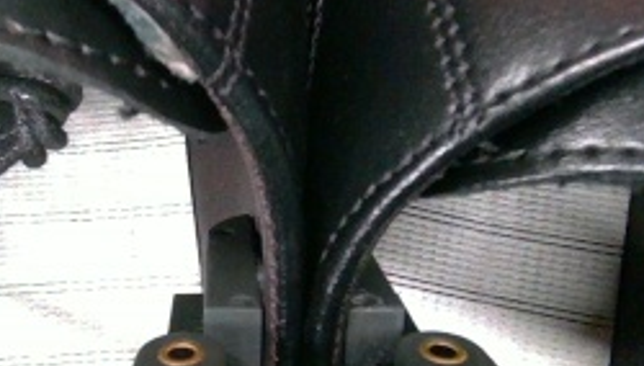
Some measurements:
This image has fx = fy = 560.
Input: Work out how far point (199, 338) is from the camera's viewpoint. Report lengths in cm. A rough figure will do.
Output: approx. 7 centimetres
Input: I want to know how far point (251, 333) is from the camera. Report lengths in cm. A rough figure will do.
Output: approx. 8 centimetres
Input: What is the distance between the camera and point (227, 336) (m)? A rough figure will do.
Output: approx. 0.08 metres
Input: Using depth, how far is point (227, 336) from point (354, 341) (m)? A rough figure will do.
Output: approx. 0.02 metres
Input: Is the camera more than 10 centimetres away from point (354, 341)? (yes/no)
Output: no
